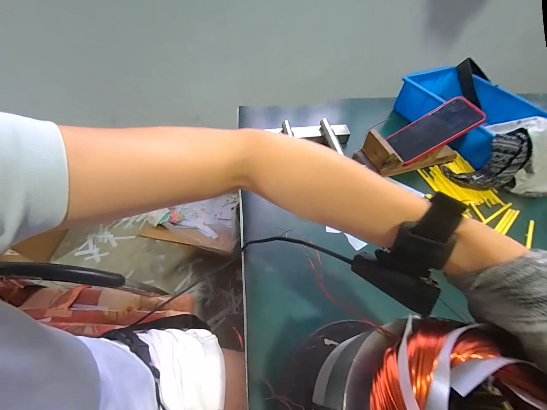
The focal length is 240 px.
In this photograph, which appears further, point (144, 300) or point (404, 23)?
point (404, 23)

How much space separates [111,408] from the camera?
0.274m

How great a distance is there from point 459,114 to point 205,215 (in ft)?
2.876

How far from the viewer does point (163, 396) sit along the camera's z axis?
0.389 metres

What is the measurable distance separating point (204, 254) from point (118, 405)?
847mm

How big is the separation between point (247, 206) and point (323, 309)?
223 millimetres

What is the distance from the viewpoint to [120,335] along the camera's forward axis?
41.0 centimetres

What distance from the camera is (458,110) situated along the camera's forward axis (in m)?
0.477

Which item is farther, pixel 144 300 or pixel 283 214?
pixel 144 300

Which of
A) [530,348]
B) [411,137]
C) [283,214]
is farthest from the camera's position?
[411,137]

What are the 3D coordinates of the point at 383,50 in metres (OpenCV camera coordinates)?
(0.538, -0.758, 1.165)

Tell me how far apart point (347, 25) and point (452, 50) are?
44.0cm

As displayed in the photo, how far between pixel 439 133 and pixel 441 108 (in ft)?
0.177

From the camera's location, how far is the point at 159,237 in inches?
31.36

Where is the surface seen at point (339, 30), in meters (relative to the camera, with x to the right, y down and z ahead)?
(0.294, -0.778, 1.058)

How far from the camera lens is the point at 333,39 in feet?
3.692

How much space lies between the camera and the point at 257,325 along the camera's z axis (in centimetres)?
33.8

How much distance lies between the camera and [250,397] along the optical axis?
0.936ft

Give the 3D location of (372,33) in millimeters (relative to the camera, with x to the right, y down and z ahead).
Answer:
(447, -773, 1071)

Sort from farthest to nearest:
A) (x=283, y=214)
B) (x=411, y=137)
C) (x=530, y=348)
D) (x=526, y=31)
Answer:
(x=526, y=31), (x=411, y=137), (x=283, y=214), (x=530, y=348)

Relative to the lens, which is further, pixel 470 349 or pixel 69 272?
pixel 69 272

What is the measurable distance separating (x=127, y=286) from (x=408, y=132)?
2.304 feet

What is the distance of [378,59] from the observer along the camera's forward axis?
1.211 m
